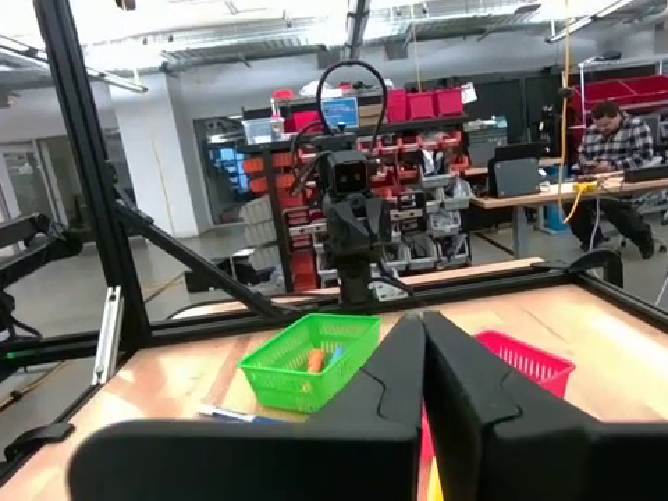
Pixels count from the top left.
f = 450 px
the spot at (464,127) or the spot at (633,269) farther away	the spot at (633,269)
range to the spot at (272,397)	0.49 m
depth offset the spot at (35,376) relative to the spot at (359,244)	2.20 m
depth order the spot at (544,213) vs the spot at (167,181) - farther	the spot at (167,181)
